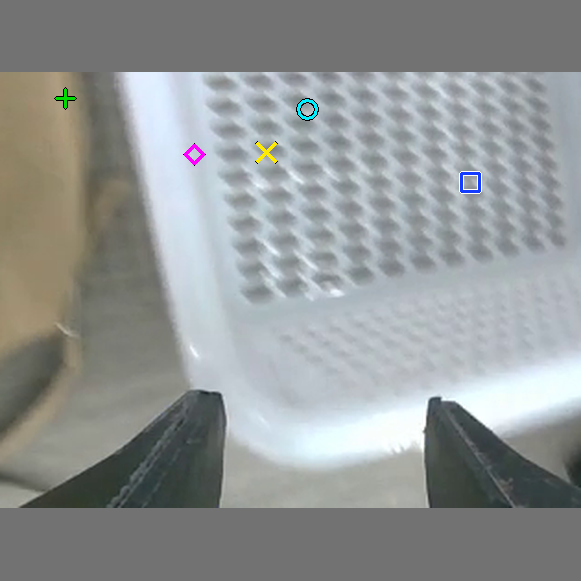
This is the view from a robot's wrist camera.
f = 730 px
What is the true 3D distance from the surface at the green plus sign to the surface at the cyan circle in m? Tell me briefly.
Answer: 0.114 meters or so.
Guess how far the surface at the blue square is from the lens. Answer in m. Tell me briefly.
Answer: About 0.334 meters.
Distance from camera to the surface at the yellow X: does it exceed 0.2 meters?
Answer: Yes
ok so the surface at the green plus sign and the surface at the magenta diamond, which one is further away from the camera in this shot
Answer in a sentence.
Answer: The surface at the magenta diamond is further.
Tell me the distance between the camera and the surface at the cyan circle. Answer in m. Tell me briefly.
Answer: About 0.305 meters from the camera.
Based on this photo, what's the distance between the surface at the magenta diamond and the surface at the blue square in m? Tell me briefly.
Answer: Roughly 0.129 meters.
